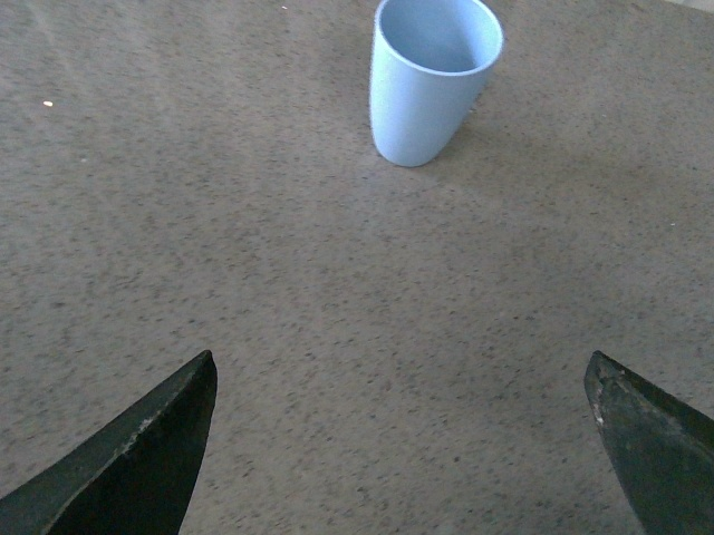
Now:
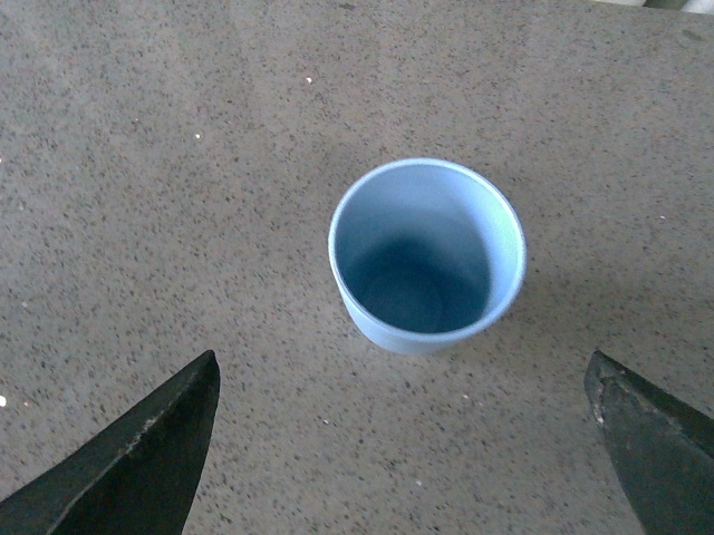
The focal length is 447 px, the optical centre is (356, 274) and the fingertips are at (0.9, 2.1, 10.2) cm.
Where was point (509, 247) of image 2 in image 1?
[491, 42]
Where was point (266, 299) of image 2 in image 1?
[302, 122]
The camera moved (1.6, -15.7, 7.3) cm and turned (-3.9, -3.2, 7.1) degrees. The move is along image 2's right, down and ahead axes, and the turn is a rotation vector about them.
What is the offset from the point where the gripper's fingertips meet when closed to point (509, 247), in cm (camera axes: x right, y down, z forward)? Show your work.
Same point in image 1: (491, 42)
Lens distortion: small
Corrected for the turn = (491, 42) rotated by (3.9, 3.2, -7.1) degrees = (491, -20)
Shift in y = -20 − 247 = -267 px
Pixels from centre = -20 − 274 = -294 px
Depth = (focal length × move down − pixels from centre × move ahead) / shift = (447 × (-15.7) − (-294) × 7.3) / (-267) = (-7017.9 − (-2146.2)) / (-267) = -4871.7 / (-267) = 18.2 cm
Right of the camera = (x − centre x) × depth / focal length = (509 − 356) × 18.2 / 447 = 6.2 cm
Down from the camera = (y − centre y) × depth / focal length = (247 − 274) × 18.2 / 447 = -1.1 cm
Offset = (right, down, depth) − fingertips = (6.2, -1.1, 18.2) − (0.9, 2.1, 10.2) = (5.3, -3.2, 8.0) cm
Between the fingers? no
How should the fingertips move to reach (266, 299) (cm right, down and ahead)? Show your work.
Same point in image 1: (302, 122)
Lens distortion: small
Corrected for the turn = (302, 122) rotated by (3.9, 3.2, -7.1) degrees = (305, 95)
Shift in y = 95 − 299 = -204 px
Pixels from centre = 95 − 274 = -179 px
Depth = (focal length × move down − pixels from centre × move ahead) / shift = (447 × (-15.7) − (-179) × 7.3) / (-204) = (-7017.9 − (-1306.7)) / (-204) = -5711.2 / (-204) = 28.0 cm
Right of the camera = (x − centre x) × depth / focal length = (266 − 356) × 28.0 / 447 = -5.6 cm
Down from the camera = (y − centre y) × depth / focal length = (299 − 274) × 28.0 / 447 = 1.6 cm
Offset = (right, down, depth) − fingertips = (-5.6, 1.6, 28.0) − (0.9, 2.1, 10.2) = (-6.5, -0.5, 17.8) cm
Between the fingers? no
